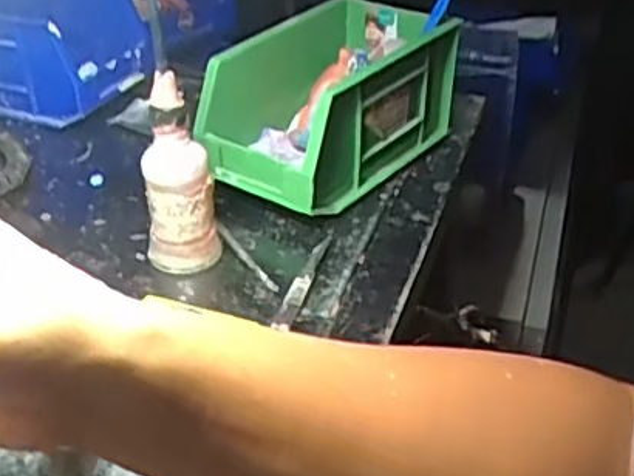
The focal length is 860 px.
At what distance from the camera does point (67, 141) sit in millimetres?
637

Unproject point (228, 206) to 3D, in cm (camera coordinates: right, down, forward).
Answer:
(-5.8, -2.1, 56.0)

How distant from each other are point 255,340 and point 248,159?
0.247 meters

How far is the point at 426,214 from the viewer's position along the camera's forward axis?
56.1 centimetres

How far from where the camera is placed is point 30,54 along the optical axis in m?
0.624

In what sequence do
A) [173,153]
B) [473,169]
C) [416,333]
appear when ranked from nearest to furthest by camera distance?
[173,153], [416,333], [473,169]

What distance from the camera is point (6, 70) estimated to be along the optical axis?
64.4 centimetres

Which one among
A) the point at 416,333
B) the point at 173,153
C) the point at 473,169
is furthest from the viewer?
the point at 473,169

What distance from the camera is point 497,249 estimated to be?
85.1cm

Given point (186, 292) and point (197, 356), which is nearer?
point (197, 356)

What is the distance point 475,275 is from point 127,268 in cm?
45.9

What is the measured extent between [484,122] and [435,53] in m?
0.127

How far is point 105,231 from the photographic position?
0.542 meters

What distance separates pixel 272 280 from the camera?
496mm

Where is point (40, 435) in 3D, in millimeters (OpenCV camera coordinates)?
(-97, 69, 292)

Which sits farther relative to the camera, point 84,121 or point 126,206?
point 84,121

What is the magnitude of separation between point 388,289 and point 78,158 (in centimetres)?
26.4

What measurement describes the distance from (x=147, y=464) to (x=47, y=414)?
0.045 meters

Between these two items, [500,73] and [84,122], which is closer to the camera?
[84,122]

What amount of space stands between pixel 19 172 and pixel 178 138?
6.79 inches

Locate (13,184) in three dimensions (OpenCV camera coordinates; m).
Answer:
(-0.207, -0.037, 0.573)

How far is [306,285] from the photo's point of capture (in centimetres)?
48.7

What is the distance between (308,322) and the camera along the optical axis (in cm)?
47.4
